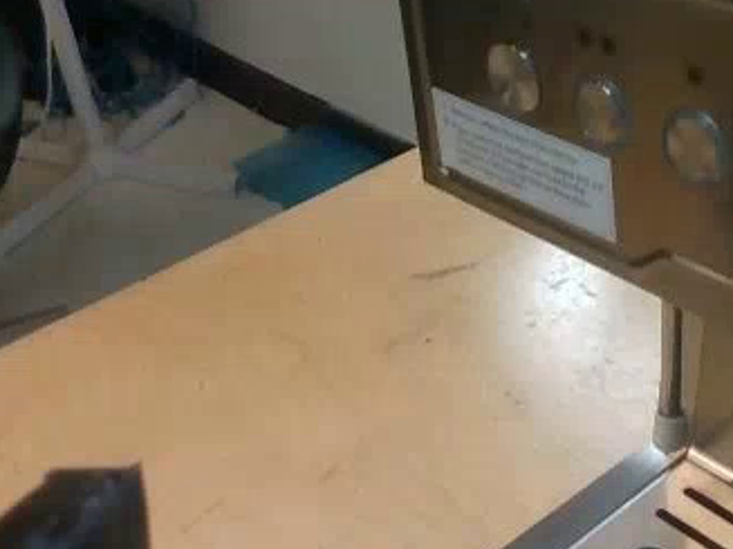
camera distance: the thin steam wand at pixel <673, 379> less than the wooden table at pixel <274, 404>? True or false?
true
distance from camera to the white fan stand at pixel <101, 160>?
100.0 inches
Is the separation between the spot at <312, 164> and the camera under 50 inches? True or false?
false
